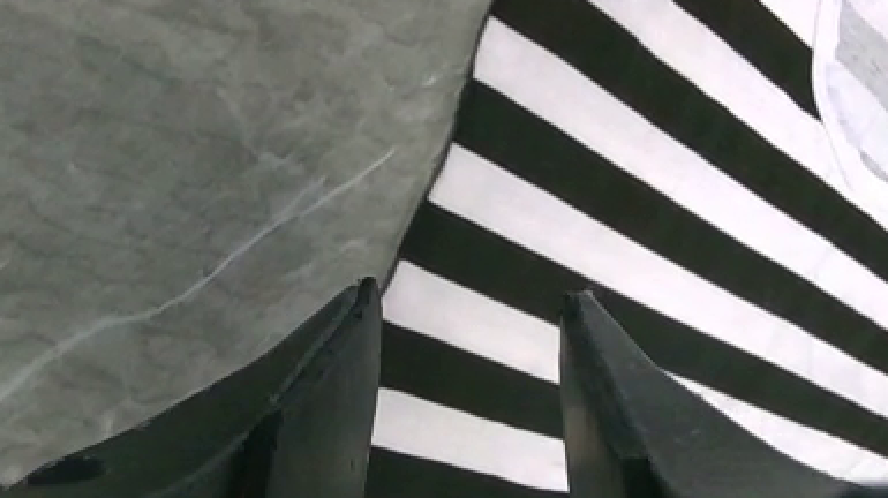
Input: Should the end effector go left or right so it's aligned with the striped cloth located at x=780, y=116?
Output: right
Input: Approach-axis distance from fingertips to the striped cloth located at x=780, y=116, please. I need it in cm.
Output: 16.6
